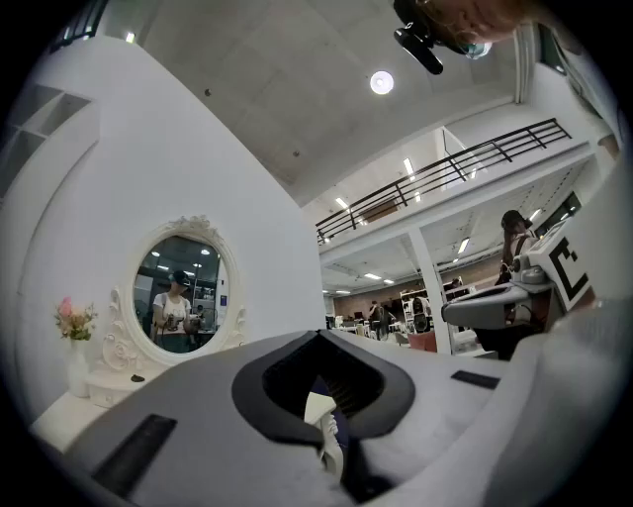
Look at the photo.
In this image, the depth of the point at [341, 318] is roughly 6.02 m.
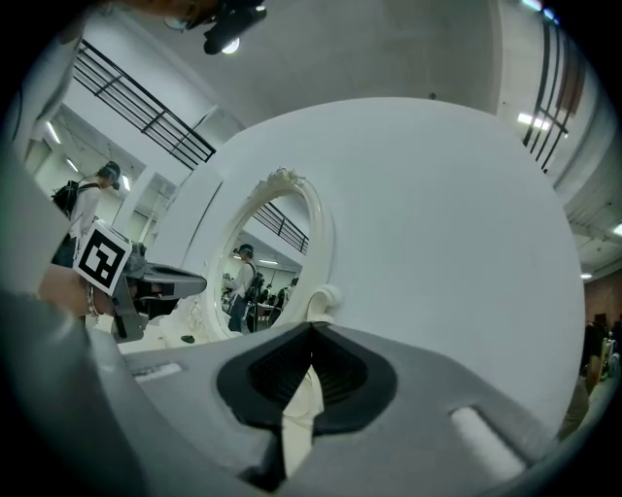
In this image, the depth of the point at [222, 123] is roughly 3.07 m.
